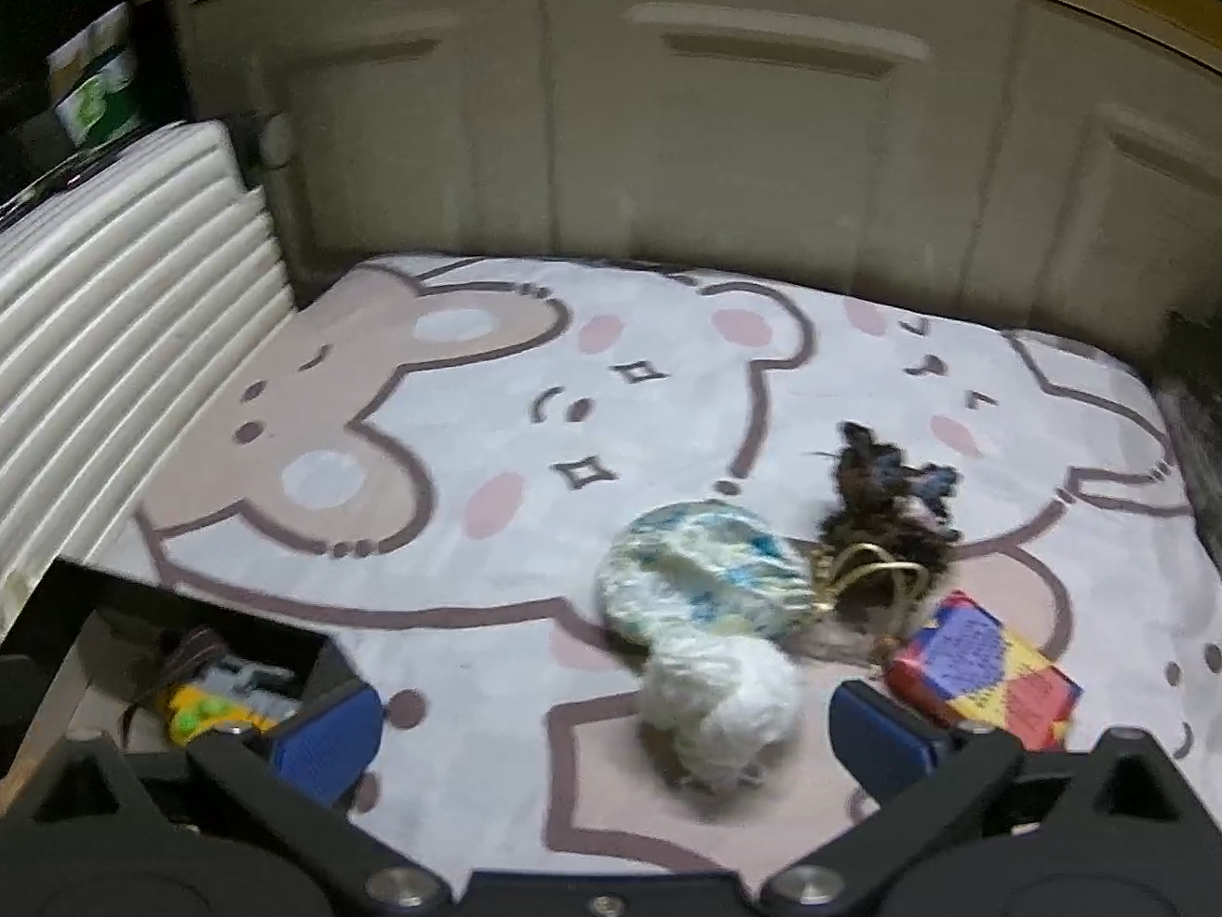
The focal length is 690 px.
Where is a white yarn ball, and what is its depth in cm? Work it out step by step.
Position in the image: (728, 695)
Edge pixels: (652, 648), (774, 742)
Size in pixels = sqrt((774 - 652)^2 + (742 - 648)^2) = 154 px
True size ≈ 6.1 cm
Depth = focal length * true size / size in pixels = 690 * 6.1 / 154 = 27.3 cm
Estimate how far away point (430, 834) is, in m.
0.26
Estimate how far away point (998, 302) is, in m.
0.50
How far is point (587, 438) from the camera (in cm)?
41.5
